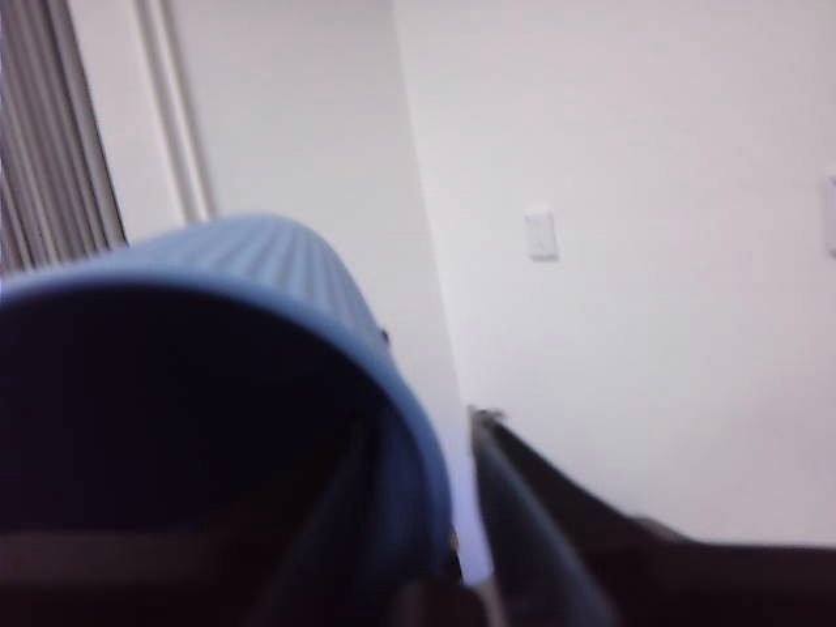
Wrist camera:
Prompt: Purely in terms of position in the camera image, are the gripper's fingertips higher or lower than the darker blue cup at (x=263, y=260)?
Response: lower

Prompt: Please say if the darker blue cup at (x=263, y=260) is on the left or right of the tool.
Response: left

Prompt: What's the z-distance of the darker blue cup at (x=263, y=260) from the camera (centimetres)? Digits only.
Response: 11.3

